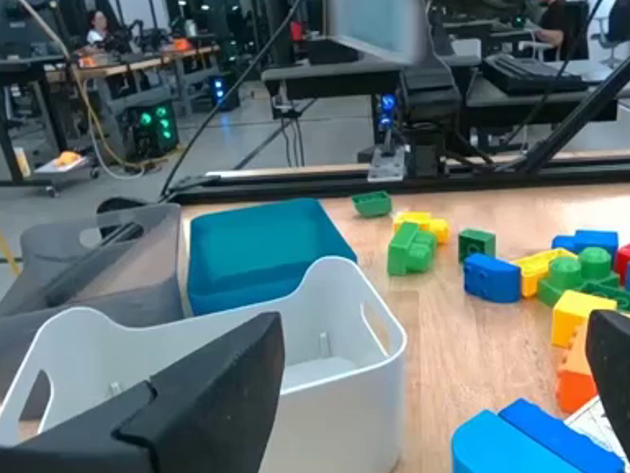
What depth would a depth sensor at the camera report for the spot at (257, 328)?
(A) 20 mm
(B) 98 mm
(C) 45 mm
(B) 98 mm
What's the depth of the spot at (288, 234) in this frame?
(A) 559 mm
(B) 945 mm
(A) 559 mm
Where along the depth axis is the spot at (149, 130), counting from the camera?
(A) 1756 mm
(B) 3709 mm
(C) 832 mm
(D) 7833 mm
(B) 3709 mm
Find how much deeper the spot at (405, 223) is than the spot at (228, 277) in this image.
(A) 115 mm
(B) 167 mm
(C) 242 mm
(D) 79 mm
(D) 79 mm
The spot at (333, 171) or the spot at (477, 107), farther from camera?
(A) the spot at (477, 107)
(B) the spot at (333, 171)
(A) the spot at (477, 107)
